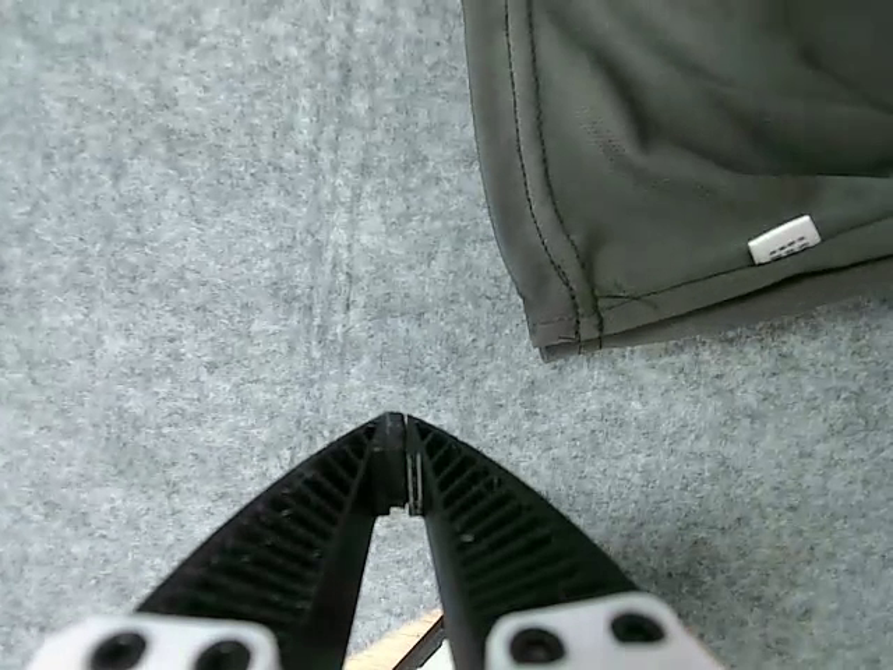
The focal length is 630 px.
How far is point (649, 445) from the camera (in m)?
0.209
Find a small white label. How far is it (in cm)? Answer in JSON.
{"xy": [782, 242], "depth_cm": 19.1}
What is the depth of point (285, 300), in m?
0.203
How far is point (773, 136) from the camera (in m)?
0.184
